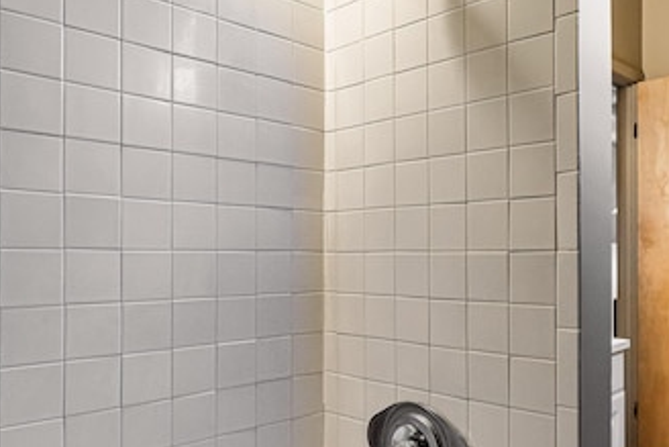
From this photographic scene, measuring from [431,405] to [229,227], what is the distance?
2.03ft

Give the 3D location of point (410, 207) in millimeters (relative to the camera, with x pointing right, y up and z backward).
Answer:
(184, 35, -1361)

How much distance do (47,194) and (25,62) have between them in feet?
0.78

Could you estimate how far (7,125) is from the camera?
1.16 meters

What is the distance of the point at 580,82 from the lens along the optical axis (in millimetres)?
1079

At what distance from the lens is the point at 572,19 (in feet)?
3.59

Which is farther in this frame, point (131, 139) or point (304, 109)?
point (304, 109)

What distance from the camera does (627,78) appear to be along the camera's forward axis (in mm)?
3137

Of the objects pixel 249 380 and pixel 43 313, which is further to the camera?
pixel 249 380

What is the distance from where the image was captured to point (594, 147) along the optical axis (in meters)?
1.10

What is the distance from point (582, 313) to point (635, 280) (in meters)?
2.41

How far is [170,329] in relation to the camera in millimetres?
1307

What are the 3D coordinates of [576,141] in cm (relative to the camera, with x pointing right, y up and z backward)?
(46, 15, -107)

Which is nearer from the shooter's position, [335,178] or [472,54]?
[472,54]

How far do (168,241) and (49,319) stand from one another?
269 millimetres

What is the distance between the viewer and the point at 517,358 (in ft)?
3.70

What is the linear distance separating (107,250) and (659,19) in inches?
126

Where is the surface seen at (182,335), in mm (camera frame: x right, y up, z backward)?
(-322, -249, -1321)

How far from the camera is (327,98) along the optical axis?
1600 mm

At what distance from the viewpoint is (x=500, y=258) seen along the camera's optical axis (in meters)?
1.17

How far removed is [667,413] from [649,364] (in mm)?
275
